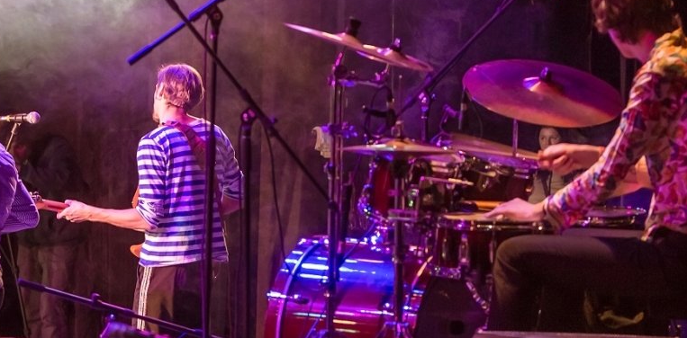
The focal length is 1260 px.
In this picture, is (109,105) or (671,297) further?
(109,105)

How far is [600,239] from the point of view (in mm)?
4471

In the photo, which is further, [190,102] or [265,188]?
[265,188]

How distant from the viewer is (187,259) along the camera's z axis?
256 inches

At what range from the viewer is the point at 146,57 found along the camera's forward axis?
9.16m

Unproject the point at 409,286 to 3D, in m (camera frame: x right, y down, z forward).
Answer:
(0.34, 0.60, 6.44)

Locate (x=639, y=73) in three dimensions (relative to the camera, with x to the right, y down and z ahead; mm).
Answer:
(1042, -337, 4408)

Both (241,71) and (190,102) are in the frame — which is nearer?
(190,102)

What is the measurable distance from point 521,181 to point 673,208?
1664 mm

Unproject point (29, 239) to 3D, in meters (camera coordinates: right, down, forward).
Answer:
(-2.23, 0.50, 9.06)

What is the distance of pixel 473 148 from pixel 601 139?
4.55 m

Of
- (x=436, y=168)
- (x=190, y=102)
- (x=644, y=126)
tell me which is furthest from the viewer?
(x=190, y=102)

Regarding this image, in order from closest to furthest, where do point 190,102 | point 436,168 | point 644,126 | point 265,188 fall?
point 644,126
point 436,168
point 190,102
point 265,188

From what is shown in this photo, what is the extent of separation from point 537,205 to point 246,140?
4.39ft

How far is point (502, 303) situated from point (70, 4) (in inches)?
215

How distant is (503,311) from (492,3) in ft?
15.8

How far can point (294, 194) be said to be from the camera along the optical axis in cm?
879

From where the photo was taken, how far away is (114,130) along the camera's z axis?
30.1ft

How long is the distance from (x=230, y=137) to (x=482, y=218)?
4424mm

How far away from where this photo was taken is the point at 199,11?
523 centimetres

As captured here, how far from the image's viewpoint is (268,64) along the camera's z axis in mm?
8825

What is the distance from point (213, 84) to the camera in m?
5.27

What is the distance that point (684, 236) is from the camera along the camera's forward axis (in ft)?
14.3
